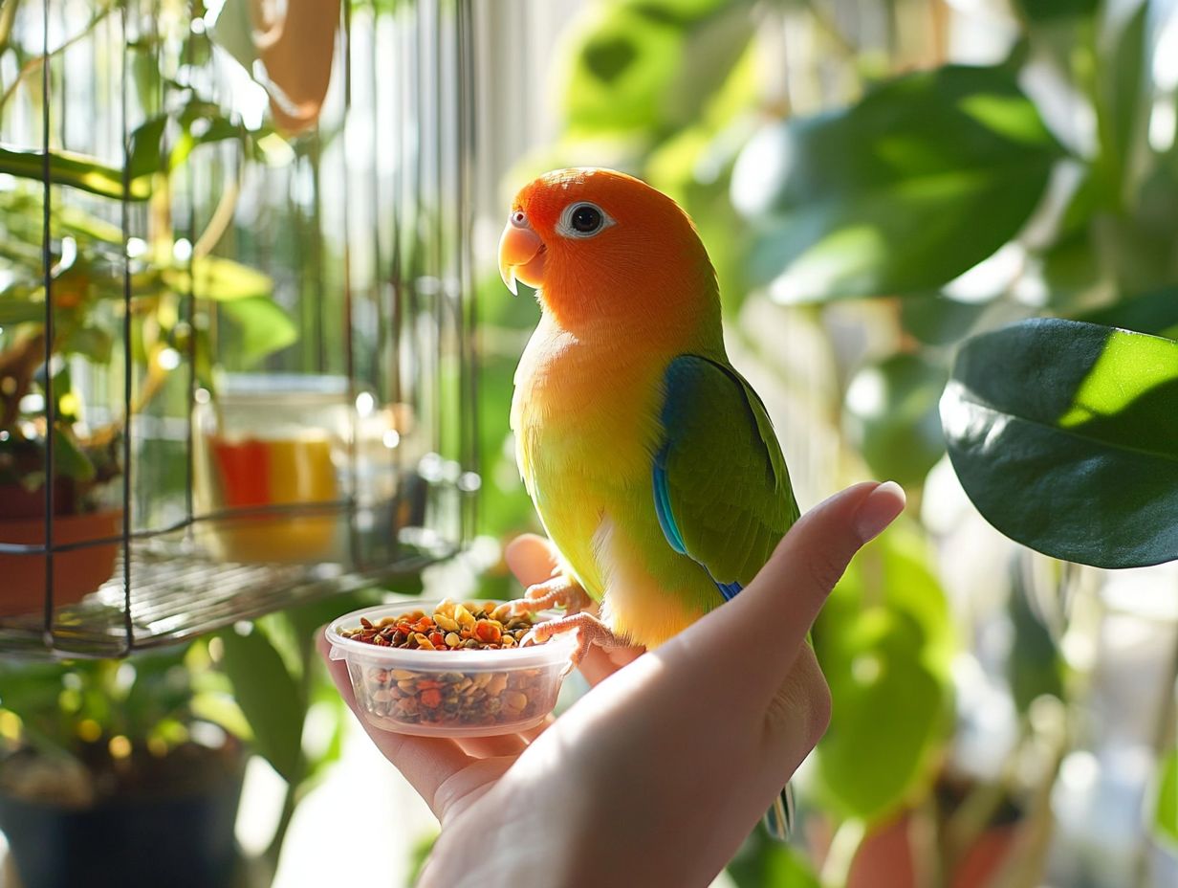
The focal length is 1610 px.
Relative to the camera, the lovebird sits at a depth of 43.0 centimeters.
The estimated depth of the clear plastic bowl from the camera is 41.8 centimeters.
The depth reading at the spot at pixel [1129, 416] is 41.8 centimeters.
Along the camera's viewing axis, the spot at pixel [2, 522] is 46.2 centimeters out.
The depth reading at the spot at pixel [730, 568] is 44.4 centimeters.
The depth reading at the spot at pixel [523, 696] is 42.9 centimeters.
